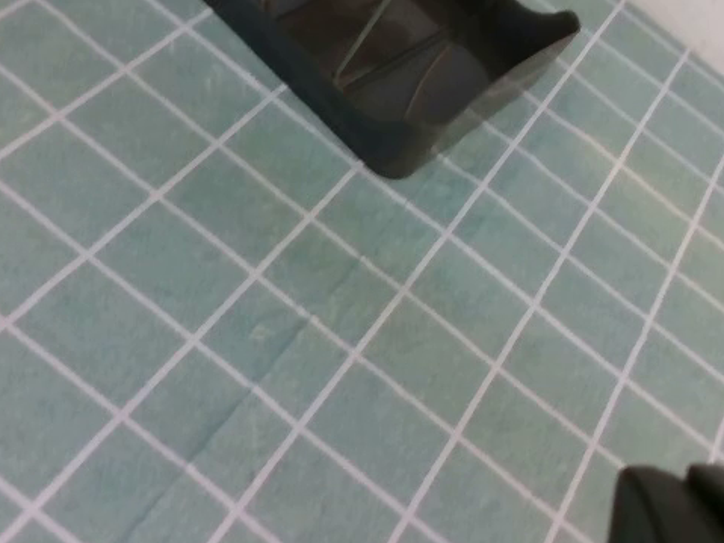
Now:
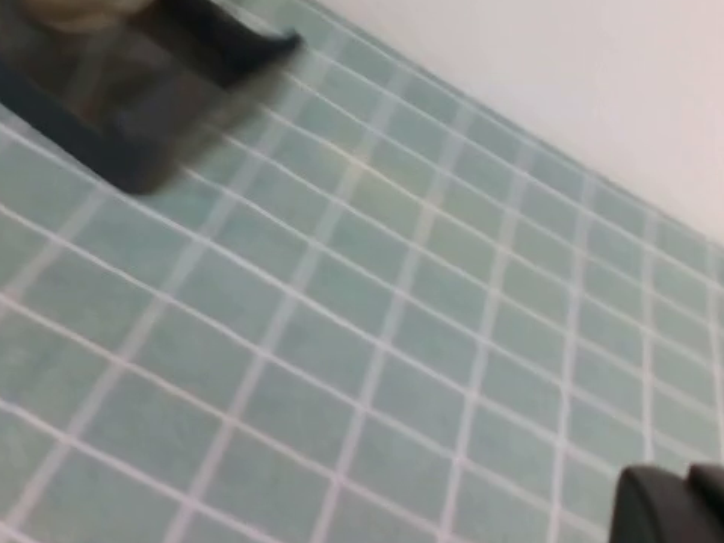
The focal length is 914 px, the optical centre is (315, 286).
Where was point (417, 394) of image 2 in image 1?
[653, 436]
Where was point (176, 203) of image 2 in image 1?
[426, 191]
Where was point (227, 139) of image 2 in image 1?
[486, 127]
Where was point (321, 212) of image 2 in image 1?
[574, 218]
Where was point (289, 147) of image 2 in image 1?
[548, 141]
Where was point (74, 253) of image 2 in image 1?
[322, 233]
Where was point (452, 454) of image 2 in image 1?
hidden
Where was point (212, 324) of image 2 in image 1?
[448, 327]
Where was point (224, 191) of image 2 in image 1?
[476, 183]
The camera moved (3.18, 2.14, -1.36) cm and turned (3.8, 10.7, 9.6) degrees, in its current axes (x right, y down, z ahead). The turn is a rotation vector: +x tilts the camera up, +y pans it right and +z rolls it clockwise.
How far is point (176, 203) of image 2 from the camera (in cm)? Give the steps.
Match in image 1: (426, 191)
Lens distortion: small
Corrected for the turn = (426, 191) rotated by (-3.8, -10.7, -9.6) degrees = (243, 249)
Disparity in x = 243 - 176 = 67 px
Pixels from centre = 243 - 315 = -72 px
Depth = (focal length * move right - pixels from centre * move ahead) / disparity = (914 * 3.18 - (-72) * (-1.36)) / 67 = (2906.52 - 97.92) / 67 = 2808.6 / 67 = 41.9 cm
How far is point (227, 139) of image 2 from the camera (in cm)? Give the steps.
Match in image 1: (486, 127)
Lens distortion: small
Corrected for the turn = (486, 127) rotated by (-3.8, -10.7, -9.6) degrees = (290, 179)
Disparity in x = 290 - 227 = 63 px
Pixels from centre = 290 - 315 = -25 px
Depth = (focal length * move right - pixels from centre * move ahead) / disparity = (914 * 3.18 - (-25) * (-1.36)) / 63 = (2906.52 - 34) / 63 = 2872.52 / 63 = 45.6 cm
